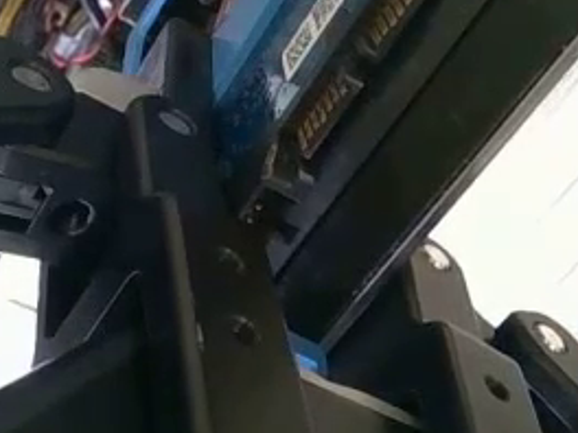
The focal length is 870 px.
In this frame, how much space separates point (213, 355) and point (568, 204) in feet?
1.433

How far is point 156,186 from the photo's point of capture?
0.318 ft

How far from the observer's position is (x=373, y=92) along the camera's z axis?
0.342 feet

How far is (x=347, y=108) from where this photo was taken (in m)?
0.107

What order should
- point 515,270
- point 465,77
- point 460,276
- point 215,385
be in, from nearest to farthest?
point 215,385 < point 465,77 < point 460,276 < point 515,270

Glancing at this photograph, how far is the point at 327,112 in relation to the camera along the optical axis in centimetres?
10.9

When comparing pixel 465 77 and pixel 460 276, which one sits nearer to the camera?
pixel 465 77

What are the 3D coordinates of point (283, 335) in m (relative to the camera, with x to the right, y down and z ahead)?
(-0.001, 0.011, 0.086)

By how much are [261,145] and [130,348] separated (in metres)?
0.039

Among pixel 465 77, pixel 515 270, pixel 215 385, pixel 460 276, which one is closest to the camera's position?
pixel 215 385

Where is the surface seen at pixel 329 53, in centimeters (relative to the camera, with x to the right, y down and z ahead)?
(0.5, -2.0, 10.8)

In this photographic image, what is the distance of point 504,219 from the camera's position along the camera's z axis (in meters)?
0.487

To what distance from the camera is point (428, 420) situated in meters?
0.095

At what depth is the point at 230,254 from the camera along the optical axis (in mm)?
93

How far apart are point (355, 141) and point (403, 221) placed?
12 millimetres

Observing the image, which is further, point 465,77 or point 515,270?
point 515,270

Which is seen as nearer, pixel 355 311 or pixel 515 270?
pixel 355 311

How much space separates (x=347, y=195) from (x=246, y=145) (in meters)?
0.016

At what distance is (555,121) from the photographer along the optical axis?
1.485 feet

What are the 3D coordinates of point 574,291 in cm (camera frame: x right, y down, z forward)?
(16.6, 4.3, 52.2)

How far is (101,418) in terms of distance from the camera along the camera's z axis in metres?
0.075

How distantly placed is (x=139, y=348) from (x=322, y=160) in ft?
0.125
